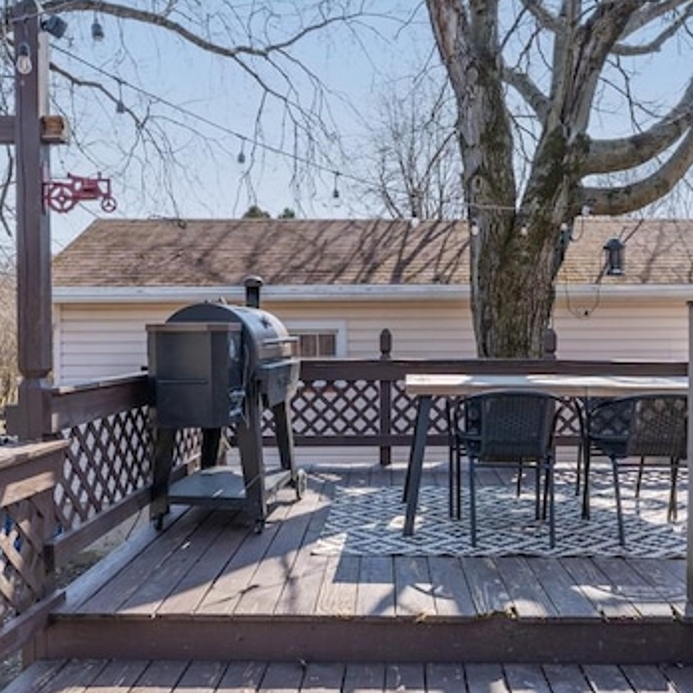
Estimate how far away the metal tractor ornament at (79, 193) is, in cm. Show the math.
Edges: (43, 193), (112, 193)
Physical size ≈ 28.2 cm
Size in the image = 112 - 43 = 69 px
Focal length ≈ 720 px
Depth = focal length × physical size / size in the image = 720 × 28.2 / 69 = 294.3 cm
